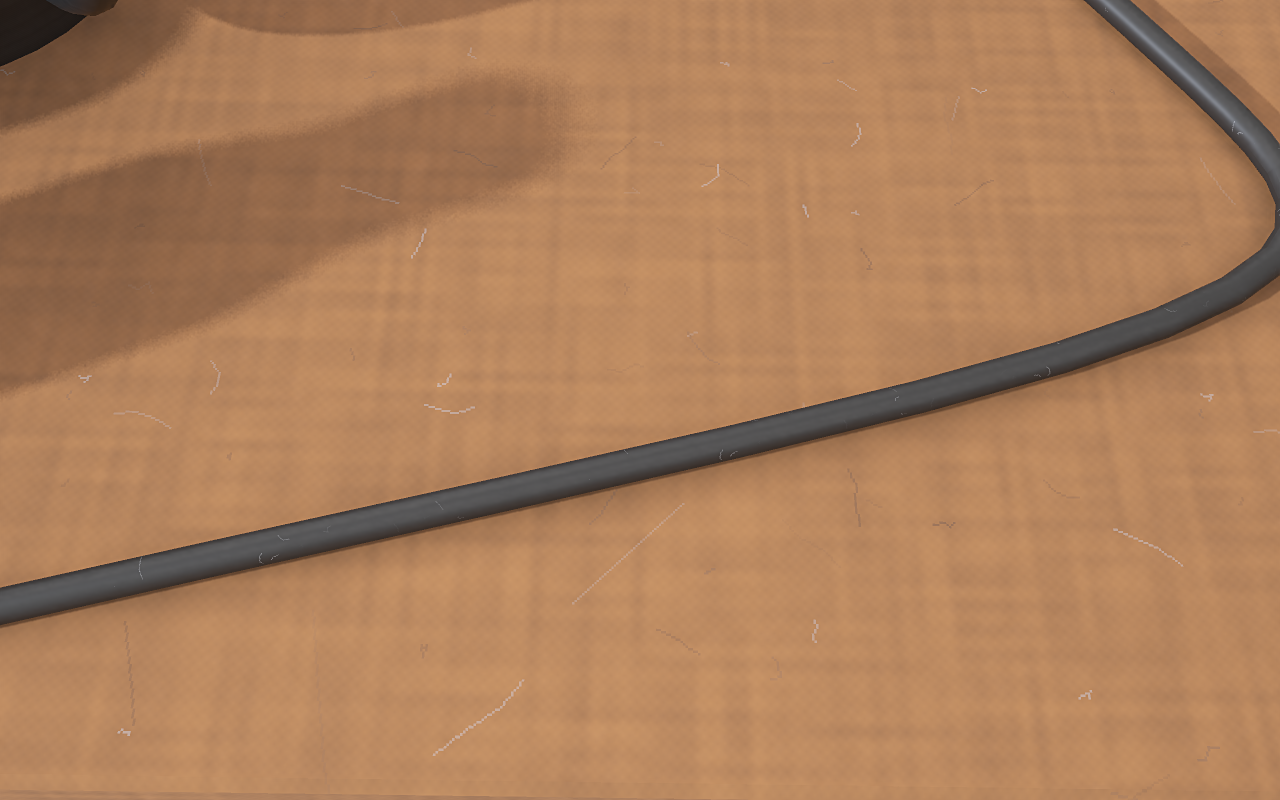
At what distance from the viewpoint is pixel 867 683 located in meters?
0.210

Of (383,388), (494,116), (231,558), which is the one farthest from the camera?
(494,116)

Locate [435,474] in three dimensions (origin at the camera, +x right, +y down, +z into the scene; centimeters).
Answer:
(-3.7, 1.3, 22.7)

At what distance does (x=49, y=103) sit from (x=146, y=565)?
0.116 m

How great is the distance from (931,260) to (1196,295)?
0.165ft

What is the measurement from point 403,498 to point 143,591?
46 mm

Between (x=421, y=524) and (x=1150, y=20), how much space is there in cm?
19.3

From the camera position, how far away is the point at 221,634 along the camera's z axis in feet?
0.695

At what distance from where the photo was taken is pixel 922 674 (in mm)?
210

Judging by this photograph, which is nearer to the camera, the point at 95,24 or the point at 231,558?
the point at 231,558

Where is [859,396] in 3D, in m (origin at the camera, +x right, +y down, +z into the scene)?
(0.040, -0.001, 0.230)

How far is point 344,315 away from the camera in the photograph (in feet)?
0.799

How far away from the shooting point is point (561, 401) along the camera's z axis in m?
0.235

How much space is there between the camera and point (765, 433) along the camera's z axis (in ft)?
0.740

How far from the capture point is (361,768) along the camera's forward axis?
0.201m

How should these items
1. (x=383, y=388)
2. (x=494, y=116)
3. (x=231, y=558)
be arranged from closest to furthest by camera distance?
(x=231, y=558) < (x=383, y=388) < (x=494, y=116)

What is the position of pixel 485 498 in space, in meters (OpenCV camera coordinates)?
(-0.027, 0.017, 0.219)

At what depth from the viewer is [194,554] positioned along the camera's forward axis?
0.212m

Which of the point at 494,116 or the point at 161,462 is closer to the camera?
the point at 161,462

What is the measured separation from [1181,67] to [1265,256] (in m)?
0.051

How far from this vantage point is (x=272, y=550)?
0.214 meters

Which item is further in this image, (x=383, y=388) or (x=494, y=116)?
(x=494, y=116)

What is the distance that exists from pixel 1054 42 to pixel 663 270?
108 millimetres
